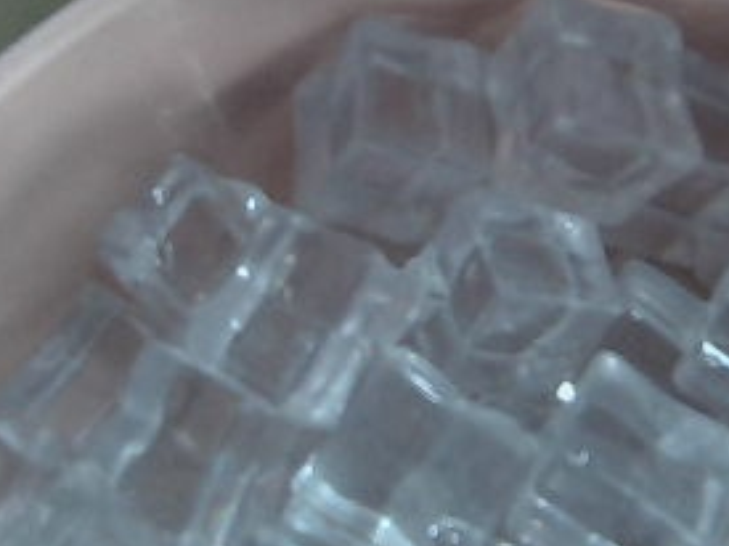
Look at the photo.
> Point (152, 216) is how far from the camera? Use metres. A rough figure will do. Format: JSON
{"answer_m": 0.18}
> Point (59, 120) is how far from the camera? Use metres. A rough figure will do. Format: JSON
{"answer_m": 0.15}
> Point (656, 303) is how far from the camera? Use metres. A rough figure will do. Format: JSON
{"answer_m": 0.17}
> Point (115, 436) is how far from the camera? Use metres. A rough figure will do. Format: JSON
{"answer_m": 0.17}
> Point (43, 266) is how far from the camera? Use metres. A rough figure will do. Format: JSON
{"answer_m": 0.17}
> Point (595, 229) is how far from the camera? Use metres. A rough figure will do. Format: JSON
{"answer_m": 0.17}
